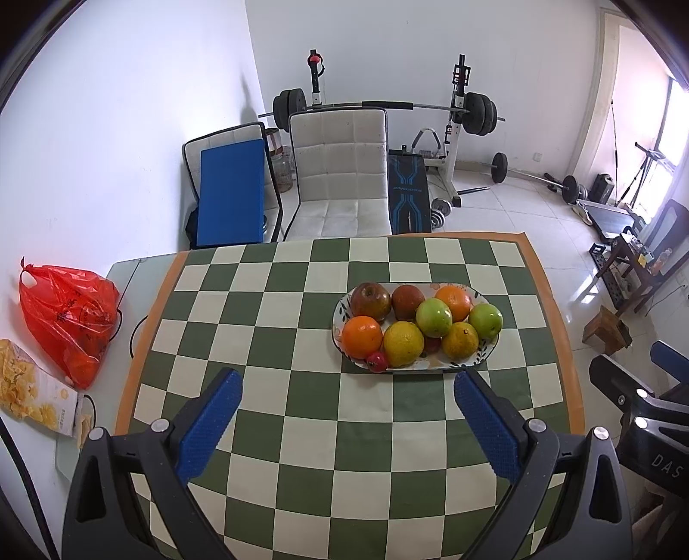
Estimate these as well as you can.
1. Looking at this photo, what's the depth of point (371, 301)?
approx. 39 cm
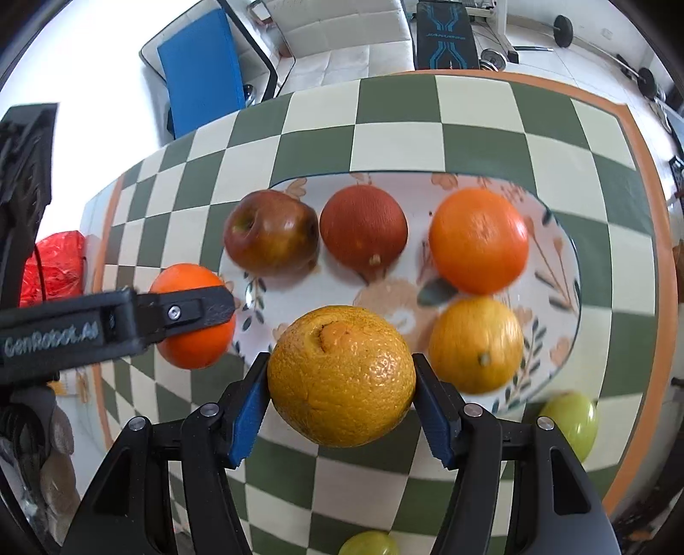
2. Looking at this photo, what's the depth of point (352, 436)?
approx. 8 cm
